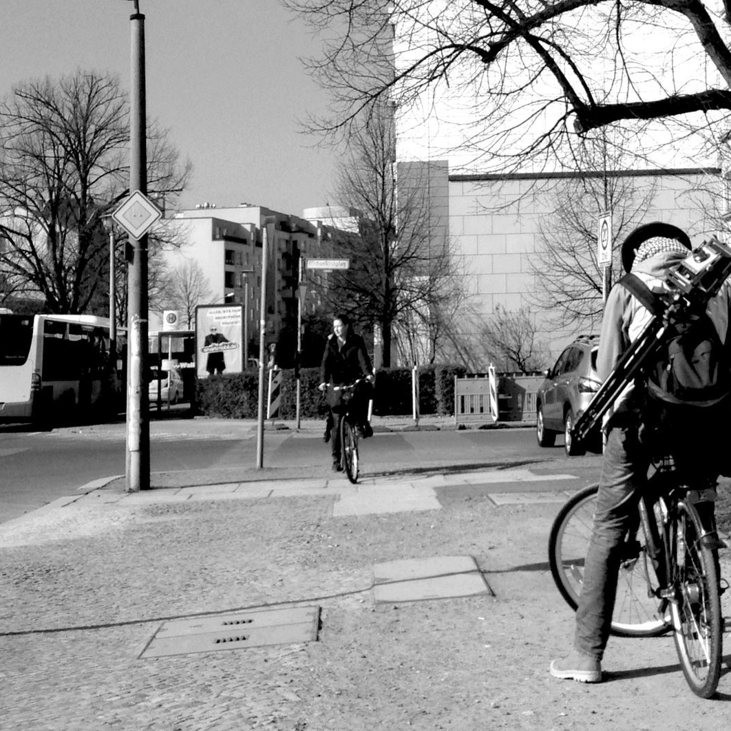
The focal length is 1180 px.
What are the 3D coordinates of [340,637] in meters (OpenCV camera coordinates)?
(-0.12, 1.32, 5.75)

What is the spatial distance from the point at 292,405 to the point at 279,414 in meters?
0.66

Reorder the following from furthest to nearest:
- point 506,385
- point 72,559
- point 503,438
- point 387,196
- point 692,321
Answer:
point 387,196 → point 506,385 → point 503,438 → point 72,559 → point 692,321

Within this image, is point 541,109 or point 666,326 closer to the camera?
point 666,326

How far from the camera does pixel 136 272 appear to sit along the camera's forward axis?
13100 millimetres

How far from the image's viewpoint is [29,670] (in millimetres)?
5602

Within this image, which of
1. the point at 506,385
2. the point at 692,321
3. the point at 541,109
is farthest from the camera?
the point at 506,385

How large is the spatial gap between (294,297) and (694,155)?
16317 millimetres

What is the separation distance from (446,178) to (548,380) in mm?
21381

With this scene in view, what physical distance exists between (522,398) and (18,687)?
21588 mm

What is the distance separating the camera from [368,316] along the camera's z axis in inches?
1478

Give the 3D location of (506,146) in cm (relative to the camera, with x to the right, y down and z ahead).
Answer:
(157, -245, 1322)

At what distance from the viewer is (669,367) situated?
14.0 feet

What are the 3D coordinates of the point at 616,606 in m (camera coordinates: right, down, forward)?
(1.09, 1.05, 5.16)

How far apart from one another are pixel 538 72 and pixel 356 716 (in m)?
9.72

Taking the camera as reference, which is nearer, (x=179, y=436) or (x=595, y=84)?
(x=595, y=84)

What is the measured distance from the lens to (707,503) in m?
4.37

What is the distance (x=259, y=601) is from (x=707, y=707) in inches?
125

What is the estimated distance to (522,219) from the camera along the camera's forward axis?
37.6m

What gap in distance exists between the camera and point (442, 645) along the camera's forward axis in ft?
17.9

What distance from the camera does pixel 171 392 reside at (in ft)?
143

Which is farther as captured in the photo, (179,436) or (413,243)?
(413,243)

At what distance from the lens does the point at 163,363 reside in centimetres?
5584
